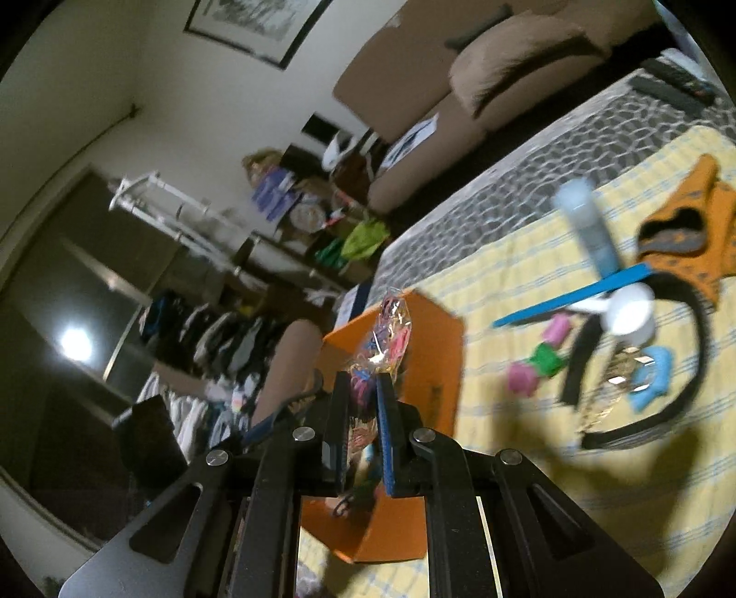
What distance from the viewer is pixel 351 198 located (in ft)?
4.006

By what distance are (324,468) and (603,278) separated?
25.6cm

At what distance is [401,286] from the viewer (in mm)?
560

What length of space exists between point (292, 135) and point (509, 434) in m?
2.050

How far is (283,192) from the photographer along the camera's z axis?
1.734 meters

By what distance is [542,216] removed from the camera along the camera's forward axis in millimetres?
314

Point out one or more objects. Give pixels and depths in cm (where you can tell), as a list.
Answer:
- blue stick (575, 295): 20.5 cm
- white tube (630, 313)
- blue clip (653, 377)
- black headband (701, 356)

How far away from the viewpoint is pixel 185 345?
1058mm

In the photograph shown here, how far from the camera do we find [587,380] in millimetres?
182

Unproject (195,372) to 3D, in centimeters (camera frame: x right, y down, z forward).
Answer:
(-81.5, 32.9, 119.2)

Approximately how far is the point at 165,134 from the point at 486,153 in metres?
2.393

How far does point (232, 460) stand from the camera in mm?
65

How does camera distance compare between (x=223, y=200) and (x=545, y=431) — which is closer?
(x=545, y=431)

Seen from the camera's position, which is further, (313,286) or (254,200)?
(254,200)

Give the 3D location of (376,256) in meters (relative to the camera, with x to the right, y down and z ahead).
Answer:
(0.079, -0.266, 1.514)

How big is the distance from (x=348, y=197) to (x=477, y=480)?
129.1 centimetres

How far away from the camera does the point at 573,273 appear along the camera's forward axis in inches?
9.48

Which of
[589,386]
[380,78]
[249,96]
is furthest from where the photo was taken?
[249,96]
